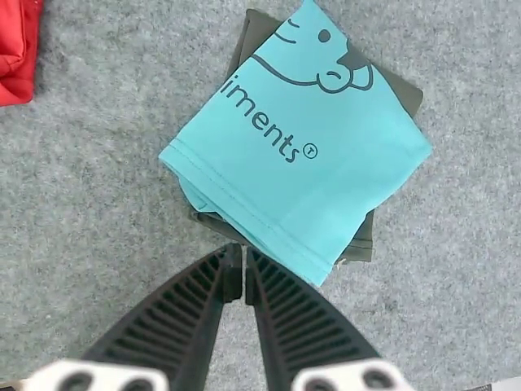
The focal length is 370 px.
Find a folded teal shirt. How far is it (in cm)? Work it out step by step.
Pixel: (301, 147)
Opposite edges: (227, 80), (369, 209)
Size in the image = sqrt((369 - 227)**2 + (209 - 80)**2) = 192 px
True size ~ 13.8 cm
Distance from the camera = focal length * true size / size in the image = 370 * 13.8 / 192 = 26.6 cm
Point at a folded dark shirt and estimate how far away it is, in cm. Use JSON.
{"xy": [361, 240], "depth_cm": 30.3}
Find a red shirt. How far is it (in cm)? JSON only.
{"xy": [13, 49], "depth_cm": 23.1}
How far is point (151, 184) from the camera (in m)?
0.279
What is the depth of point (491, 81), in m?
0.357
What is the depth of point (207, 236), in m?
0.293
